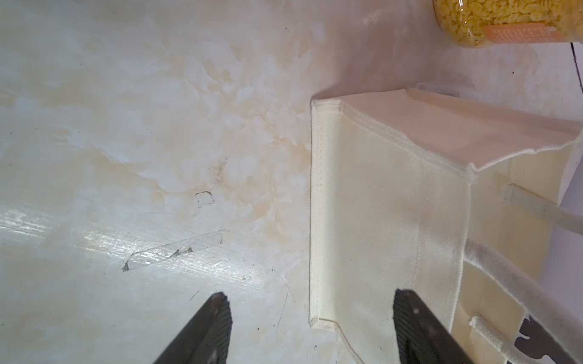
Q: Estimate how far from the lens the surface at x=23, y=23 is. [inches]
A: 5.8 inches
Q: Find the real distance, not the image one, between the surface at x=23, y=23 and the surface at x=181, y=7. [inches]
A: 3.1 inches
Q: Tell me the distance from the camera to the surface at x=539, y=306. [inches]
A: 4.3 inches
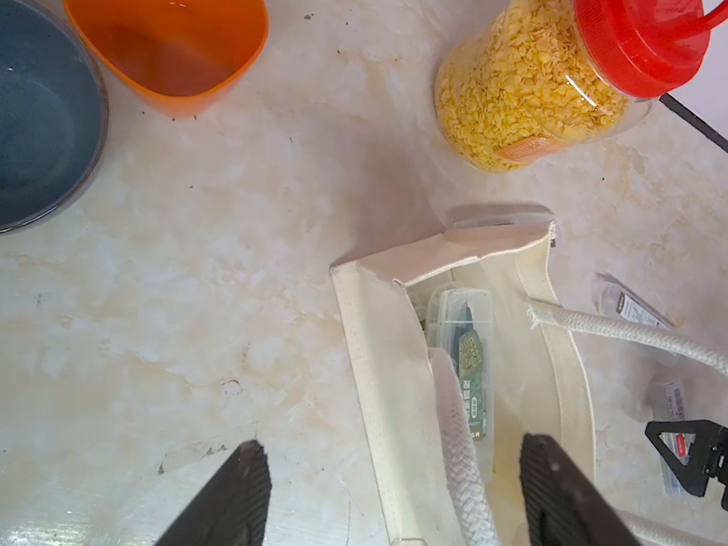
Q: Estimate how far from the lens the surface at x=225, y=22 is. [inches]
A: 13.3 inches
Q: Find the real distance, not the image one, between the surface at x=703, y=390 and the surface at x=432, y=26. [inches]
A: 21.2 inches
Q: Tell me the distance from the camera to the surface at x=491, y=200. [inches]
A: 17.5 inches
